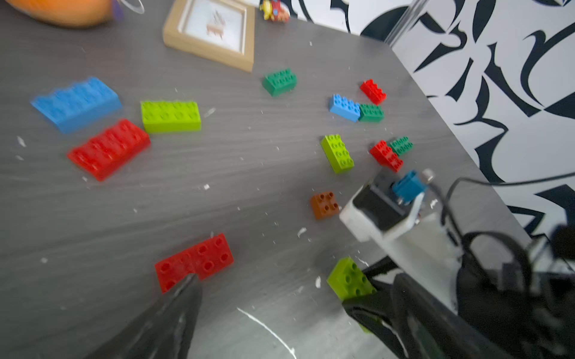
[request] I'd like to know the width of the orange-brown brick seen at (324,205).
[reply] Somewhere near 3.5 cm.
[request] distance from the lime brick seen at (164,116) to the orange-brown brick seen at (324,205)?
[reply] Around 23.4 cm, point to point.
